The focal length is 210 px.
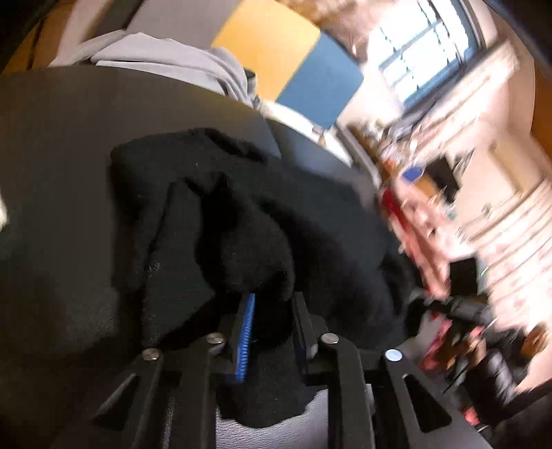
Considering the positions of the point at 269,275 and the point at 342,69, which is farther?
the point at 342,69

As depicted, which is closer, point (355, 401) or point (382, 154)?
point (355, 401)

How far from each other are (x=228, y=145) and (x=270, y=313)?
13.6 cm

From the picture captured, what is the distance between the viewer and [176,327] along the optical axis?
88 millimetres

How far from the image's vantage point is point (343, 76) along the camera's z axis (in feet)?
2.558

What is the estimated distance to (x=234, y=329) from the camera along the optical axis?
0.072 meters

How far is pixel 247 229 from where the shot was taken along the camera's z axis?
0.378ft

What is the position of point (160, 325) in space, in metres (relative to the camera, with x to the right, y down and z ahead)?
(-0.052, 0.041, 0.083)

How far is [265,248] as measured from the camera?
0.116 metres

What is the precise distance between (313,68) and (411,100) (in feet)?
4.008

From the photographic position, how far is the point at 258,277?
0.369 ft

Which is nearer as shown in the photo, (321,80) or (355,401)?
(355,401)

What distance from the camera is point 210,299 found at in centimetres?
10.3

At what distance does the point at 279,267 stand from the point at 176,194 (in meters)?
0.073

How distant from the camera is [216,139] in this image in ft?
0.523

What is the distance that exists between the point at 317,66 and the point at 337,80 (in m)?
0.144

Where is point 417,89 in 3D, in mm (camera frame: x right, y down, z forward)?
(1273, -1299, 1169)

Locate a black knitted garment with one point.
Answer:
(262, 213)
